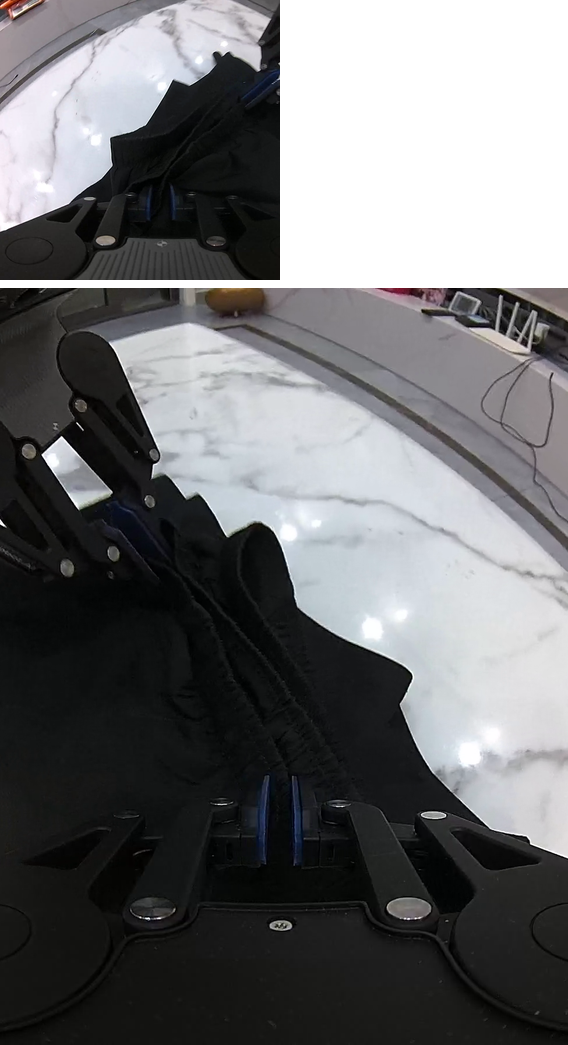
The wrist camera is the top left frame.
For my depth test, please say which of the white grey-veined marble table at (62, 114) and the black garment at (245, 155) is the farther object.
the white grey-veined marble table
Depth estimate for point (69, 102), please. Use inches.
approx. 9.7in
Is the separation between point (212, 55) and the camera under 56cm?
yes
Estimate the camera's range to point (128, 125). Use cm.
approx. 21.8cm
